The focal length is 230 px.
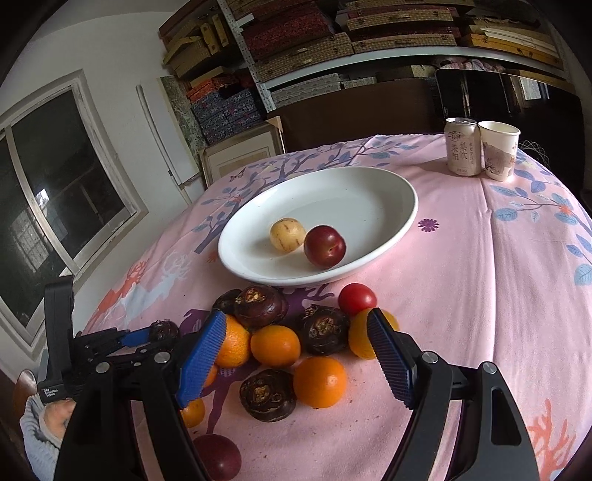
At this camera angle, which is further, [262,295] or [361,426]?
[262,295]

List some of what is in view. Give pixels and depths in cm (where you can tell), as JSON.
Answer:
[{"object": "dark plum", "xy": [218, 457]}, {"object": "drink can", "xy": [462, 146], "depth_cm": 25.3}, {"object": "paper cup", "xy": [497, 149]}, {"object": "chestnut", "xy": [326, 329], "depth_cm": 16.5}]

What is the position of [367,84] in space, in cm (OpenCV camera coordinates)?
(34.3, -81.9, 85.4)

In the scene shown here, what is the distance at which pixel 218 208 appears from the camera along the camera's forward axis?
500 mm

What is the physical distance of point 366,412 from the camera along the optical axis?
0.121 metres

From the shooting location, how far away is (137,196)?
3.671ft

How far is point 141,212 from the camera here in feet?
3.865

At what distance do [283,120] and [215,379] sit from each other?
128.6 cm

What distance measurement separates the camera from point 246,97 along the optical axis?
1.170 metres

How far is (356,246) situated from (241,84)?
1563mm

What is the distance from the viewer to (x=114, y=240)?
3.279 feet

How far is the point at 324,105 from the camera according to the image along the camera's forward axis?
1003 millimetres

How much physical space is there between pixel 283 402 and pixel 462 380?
113mm

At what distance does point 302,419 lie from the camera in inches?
5.13

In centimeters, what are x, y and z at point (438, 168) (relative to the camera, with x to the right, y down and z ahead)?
(24.7, -14.7, 32.5)

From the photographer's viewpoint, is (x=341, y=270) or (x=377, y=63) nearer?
(x=341, y=270)

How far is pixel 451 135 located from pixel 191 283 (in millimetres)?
458

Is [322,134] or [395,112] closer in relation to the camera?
[395,112]
